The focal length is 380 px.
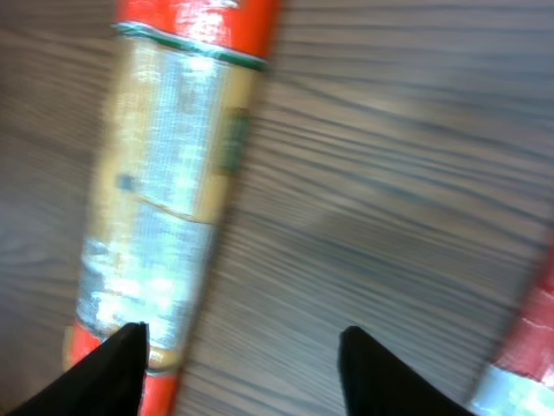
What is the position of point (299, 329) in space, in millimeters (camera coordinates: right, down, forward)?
(12, 65, 203)

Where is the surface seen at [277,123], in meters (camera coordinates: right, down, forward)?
(0.000, -0.043, 0.189)

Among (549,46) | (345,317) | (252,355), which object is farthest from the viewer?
(252,355)

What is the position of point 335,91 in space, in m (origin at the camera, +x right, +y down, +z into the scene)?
(0.027, -0.054, 0.176)

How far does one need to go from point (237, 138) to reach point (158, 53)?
0.053m

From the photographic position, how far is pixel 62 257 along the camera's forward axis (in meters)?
0.274

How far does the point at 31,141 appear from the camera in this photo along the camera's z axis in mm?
267

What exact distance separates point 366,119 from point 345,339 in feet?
0.362

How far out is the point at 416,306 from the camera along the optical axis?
0.582 feet

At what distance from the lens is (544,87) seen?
0.481ft

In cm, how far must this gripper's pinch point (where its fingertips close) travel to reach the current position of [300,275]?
10.5

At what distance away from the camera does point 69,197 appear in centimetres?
25.9

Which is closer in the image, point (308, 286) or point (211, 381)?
point (308, 286)

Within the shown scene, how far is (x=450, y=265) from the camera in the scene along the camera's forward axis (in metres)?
0.169

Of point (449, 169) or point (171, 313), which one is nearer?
point (449, 169)

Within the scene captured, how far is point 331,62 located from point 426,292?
113 millimetres

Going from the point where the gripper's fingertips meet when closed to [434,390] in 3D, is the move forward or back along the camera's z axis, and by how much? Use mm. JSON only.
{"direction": "back", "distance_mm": 30}

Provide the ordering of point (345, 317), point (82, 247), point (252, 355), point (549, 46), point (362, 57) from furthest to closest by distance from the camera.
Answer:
point (82, 247)
point (252, 355)
point (345, 317)
point (362, 57)
point (549, 46)

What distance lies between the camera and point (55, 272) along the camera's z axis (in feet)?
0.920

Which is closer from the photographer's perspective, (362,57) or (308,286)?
(362,57)

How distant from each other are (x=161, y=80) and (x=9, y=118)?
0.608ft

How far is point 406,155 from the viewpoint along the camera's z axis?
169 millimetres

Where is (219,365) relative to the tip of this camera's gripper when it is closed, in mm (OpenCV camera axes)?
(-27, 63, 134)

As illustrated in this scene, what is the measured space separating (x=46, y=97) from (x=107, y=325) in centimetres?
16.6

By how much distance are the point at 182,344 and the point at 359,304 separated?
109 millimetres

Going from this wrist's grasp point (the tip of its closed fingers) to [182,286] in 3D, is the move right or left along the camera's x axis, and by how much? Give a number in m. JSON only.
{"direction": "left", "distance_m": 0.043}

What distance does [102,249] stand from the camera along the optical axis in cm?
21.0
